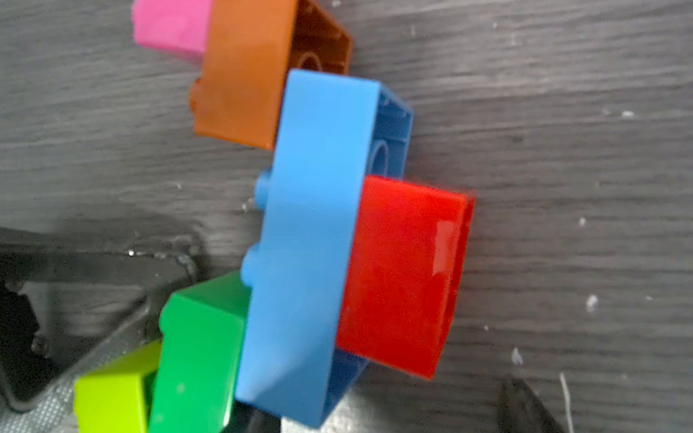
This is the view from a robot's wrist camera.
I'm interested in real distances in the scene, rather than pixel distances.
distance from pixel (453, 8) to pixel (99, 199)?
Approx. 12.4 centimeters
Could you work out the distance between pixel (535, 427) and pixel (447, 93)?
Approx. 7.0 centimeters
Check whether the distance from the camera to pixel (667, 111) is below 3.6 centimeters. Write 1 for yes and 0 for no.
0
